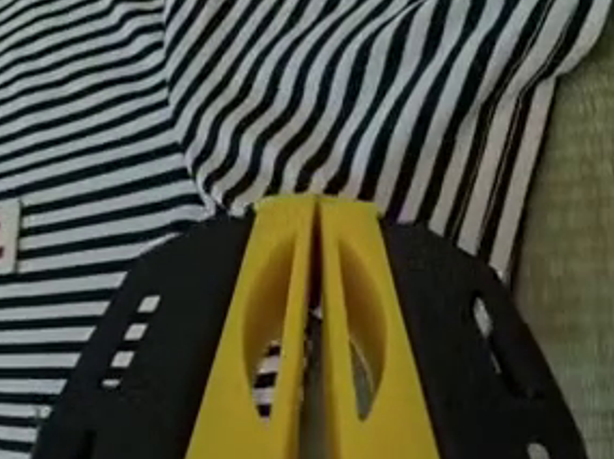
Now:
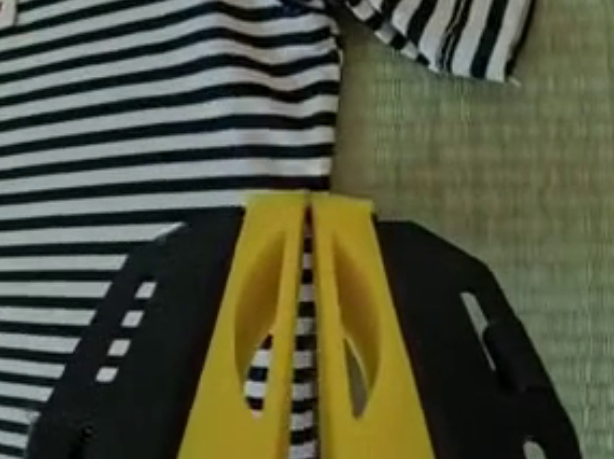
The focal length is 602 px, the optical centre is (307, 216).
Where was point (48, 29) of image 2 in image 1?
[45, 281]
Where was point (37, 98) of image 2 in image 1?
[39, 348]
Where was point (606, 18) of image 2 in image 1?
[592, 289]
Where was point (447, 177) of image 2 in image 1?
out of view
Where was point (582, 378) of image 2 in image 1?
out of view
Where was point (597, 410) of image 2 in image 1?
out of view
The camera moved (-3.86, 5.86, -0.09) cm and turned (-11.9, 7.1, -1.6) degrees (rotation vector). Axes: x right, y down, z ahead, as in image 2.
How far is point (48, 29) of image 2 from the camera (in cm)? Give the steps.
Same point in image 1: (45, 281)
Lens distortion: too large to triangulate
Estimated depth: about 25.7 cm
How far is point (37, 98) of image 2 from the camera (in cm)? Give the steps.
Same point in image 1: (39, 348)
Lens distortion: too large to triangulate
Estimated depth: about 25.6 cm
